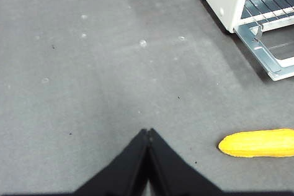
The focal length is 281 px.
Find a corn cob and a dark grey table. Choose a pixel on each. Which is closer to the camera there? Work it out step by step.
Corn cob: pixel (261, 143), depth ≈ 45.2 cm
Dark grey table: pixel (68, 87), depth ≈ 59.0 cm
Depths: 45.2 < 59.0
Answer: corn cob
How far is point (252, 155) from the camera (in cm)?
45.8
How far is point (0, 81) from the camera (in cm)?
60.9
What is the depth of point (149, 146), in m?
0.109
